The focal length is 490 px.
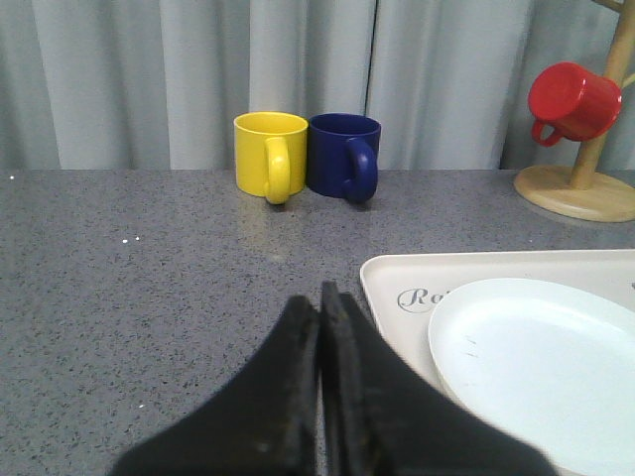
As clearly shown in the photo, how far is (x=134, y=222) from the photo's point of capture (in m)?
0.515

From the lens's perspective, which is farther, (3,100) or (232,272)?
(3,100)

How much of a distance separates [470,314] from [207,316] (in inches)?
8.20

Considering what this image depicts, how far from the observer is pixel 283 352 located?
90 millimetres

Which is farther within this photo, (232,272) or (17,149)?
(17,149)

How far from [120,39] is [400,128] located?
1.210ft

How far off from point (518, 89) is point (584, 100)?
169 mm

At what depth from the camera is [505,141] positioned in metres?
0.694

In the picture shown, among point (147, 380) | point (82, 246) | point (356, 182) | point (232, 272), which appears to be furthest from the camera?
point (356, 182)

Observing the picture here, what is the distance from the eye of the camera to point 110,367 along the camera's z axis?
33.3 cm

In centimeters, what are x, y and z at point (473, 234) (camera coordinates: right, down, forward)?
(16.6, 2.0, 52.3)

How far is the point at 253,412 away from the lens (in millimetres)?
69

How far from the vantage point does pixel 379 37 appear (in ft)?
1.937

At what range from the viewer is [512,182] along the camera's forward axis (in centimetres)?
65.6

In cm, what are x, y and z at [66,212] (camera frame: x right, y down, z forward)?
(-27.0, -0.3, 52.6)

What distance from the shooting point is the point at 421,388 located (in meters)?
0.076

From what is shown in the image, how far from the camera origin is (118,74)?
0.607 meters

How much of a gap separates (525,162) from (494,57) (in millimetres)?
174

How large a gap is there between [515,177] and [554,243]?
6.38 inches

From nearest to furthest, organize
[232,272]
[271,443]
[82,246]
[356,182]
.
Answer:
[271,443]
[232,272]
[82,246]
[356,182]

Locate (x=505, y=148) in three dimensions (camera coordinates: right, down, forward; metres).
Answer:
(0.269, -0.097, 0.703)

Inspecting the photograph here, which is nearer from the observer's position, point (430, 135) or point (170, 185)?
point (170, 185)

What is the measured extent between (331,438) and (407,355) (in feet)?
0.884
